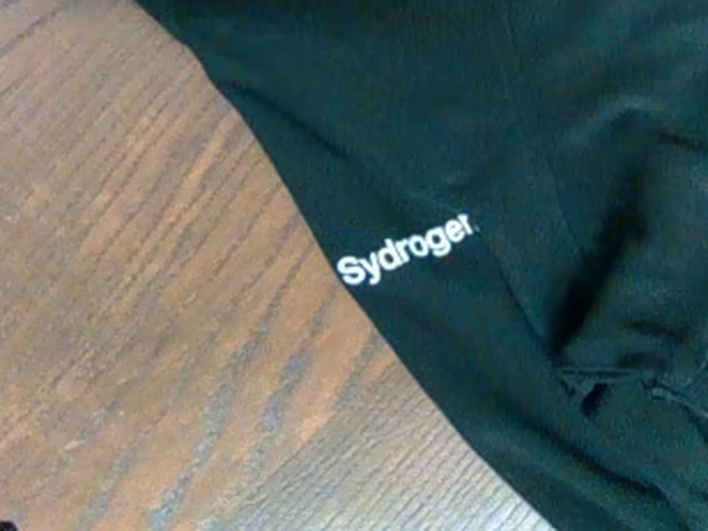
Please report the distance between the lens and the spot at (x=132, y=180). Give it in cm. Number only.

31.5

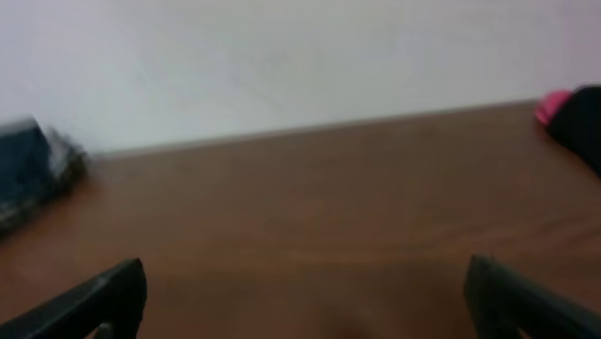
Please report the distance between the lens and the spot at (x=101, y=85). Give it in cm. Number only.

63.6

